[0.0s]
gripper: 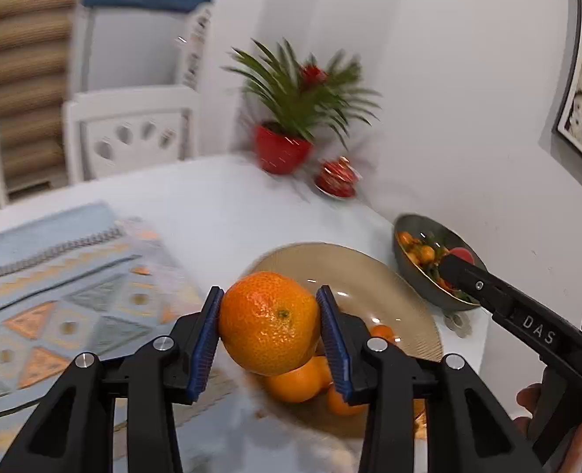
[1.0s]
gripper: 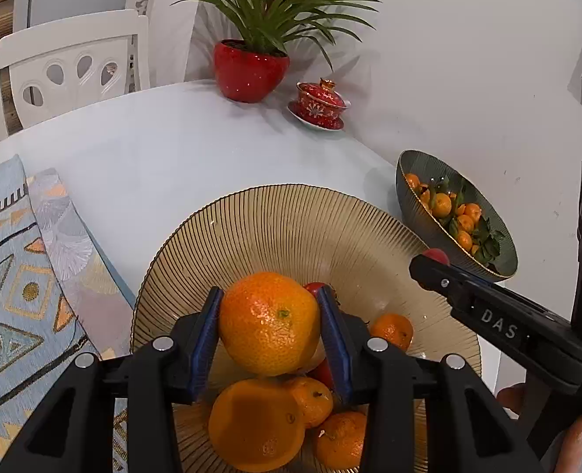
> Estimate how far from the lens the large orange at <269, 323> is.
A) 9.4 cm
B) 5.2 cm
A) 9.4 cm
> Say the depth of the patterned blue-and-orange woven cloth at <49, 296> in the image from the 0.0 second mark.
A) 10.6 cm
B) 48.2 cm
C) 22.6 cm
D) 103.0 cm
C) 22.6 cm
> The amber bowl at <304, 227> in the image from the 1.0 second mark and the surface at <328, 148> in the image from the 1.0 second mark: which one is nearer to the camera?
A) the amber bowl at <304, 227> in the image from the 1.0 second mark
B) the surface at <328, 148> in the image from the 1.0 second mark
A) the amber bowl at <304, 227> in the image from the 1.0 second mark
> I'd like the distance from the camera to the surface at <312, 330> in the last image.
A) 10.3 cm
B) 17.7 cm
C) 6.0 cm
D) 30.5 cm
A) 10.3 cm
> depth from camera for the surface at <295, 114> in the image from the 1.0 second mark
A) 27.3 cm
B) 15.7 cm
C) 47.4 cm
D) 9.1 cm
C) 47.4 cm
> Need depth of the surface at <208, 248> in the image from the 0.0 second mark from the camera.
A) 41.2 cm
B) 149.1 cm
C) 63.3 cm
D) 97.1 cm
A) 41.2 cm
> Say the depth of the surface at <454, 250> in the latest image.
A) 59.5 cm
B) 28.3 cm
B) 28.3 cm
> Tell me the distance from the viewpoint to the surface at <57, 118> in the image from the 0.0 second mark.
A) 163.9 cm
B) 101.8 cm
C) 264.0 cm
B) 101.8 cm
